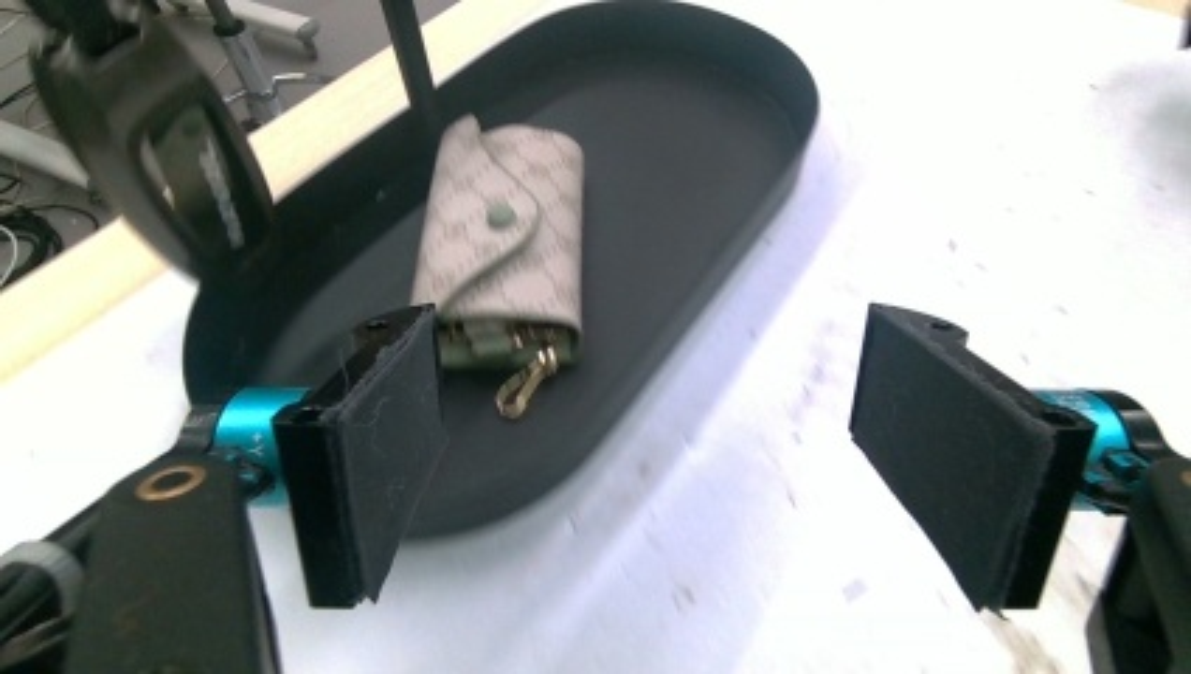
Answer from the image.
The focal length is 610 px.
In reality, the beige patterned pouch @ 501,231 is 2.3 in wide.
In this photo, of the beige patterned pouch @ 501,231 and the tray @ 681,94, the one closer to the camera is the beige patterned pouch.
From the tray @ 681,94 to the beige patterned pouch @ 501,231 it is 6.1 in.
